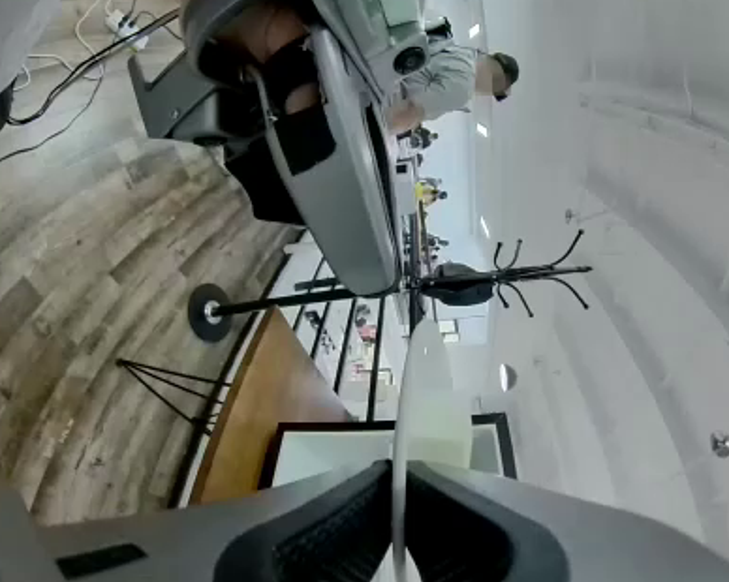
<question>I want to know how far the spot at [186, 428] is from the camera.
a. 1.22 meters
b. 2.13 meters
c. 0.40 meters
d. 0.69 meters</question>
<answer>a</answer>
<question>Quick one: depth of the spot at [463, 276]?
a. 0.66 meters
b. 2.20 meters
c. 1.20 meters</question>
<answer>c</answer>
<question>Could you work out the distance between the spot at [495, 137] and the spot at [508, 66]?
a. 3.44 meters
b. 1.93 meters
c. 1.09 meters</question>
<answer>a</answer>
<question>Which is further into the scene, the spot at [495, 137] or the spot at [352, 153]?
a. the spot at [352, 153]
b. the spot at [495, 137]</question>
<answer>b</answer>
